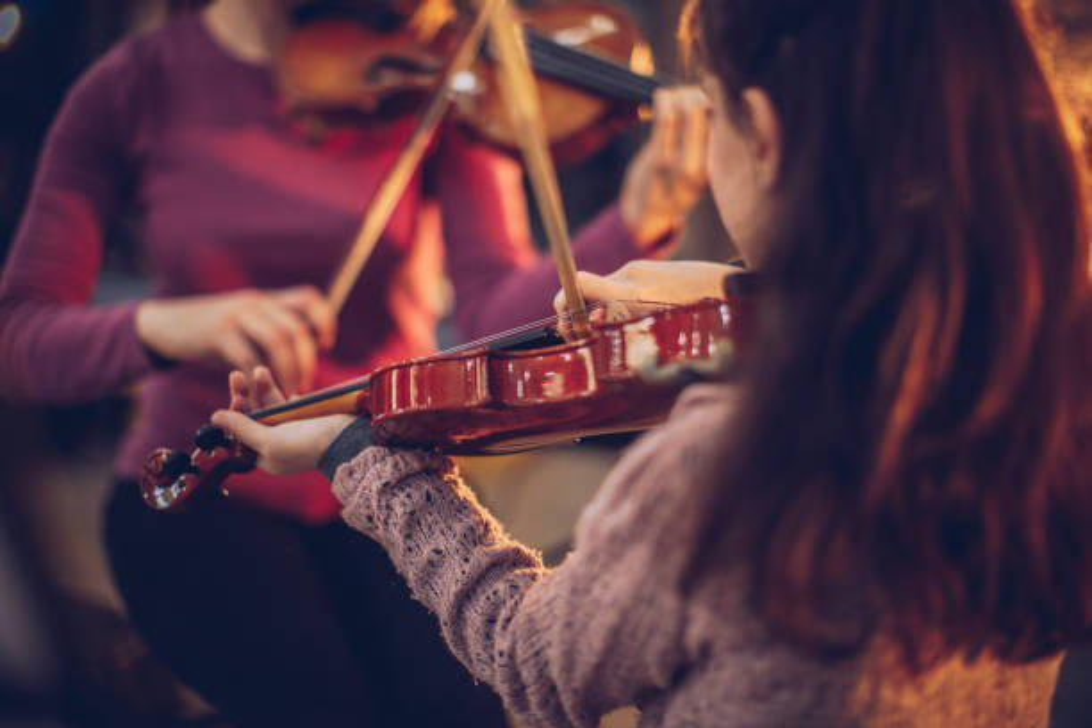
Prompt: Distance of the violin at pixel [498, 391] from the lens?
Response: 798 mm

